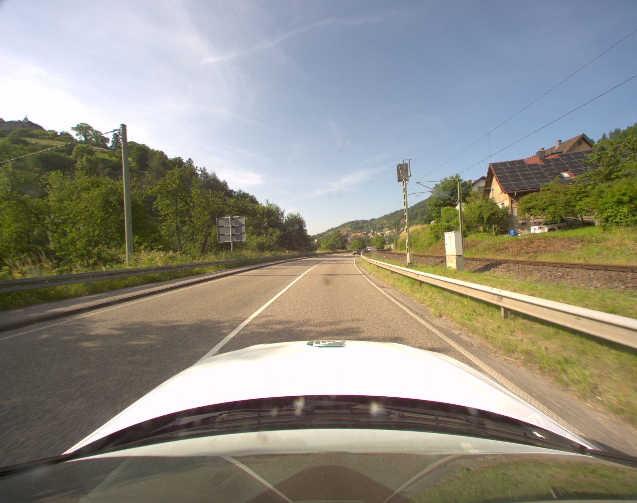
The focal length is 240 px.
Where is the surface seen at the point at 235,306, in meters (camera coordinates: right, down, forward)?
(-2.40, 1.53, 6.53)

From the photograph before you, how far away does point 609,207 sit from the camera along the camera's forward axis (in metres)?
15.5

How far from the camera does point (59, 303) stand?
6.43 m

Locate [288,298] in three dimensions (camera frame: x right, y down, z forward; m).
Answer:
(-1.13, 1.55, 7.78)

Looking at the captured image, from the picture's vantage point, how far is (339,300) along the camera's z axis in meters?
7.32

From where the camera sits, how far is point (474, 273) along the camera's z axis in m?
8.78

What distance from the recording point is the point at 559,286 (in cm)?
591

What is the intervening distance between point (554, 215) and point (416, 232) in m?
37.4

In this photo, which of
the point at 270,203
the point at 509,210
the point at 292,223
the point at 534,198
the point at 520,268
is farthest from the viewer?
the point at 292,223

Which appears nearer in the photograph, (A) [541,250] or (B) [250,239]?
(A) [541,250]

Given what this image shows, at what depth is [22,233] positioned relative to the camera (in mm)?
20559

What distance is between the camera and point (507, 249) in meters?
18.2

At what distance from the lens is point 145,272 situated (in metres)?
10.2

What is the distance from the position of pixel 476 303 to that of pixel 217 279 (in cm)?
1142

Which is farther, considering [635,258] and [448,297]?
[635,258]

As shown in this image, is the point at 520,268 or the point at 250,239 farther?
the point at 250,239

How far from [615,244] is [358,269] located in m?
14.1

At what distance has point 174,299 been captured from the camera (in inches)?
292

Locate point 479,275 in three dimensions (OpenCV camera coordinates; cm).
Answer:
(568, 90, 866)

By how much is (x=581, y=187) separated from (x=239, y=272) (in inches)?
1158

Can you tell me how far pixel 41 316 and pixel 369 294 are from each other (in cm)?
838

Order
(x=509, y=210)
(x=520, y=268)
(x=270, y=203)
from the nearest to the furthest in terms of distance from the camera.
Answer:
(x=520, y=268), (x=509, y=210), (x=270, y=203)

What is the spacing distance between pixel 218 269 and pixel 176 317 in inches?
453
